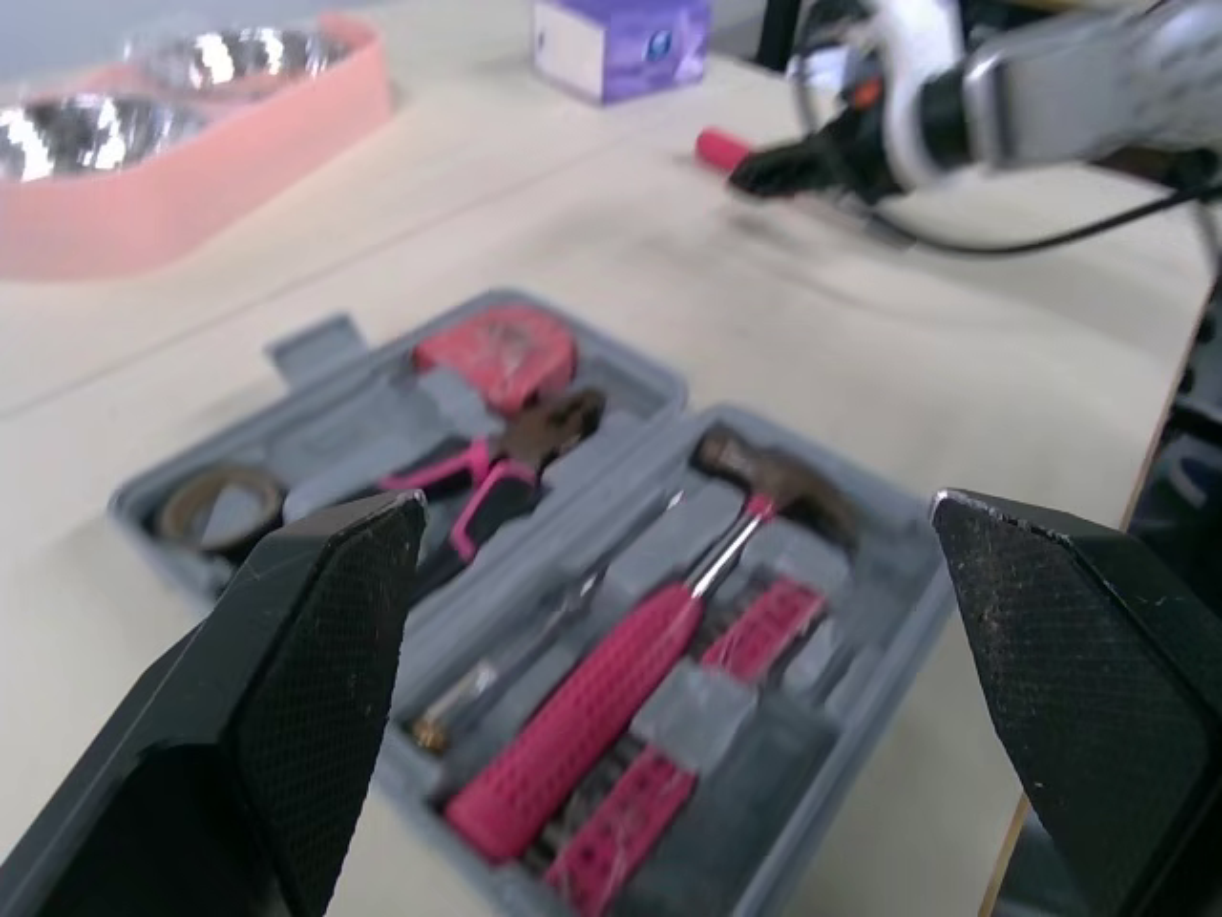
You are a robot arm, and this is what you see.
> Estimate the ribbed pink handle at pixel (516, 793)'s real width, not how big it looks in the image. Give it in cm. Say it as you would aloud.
two centimetres
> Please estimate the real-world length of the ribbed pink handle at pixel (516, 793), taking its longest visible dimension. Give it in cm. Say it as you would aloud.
ten centimetres
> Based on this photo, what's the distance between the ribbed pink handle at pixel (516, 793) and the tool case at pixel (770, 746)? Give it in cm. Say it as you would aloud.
seven centimetres
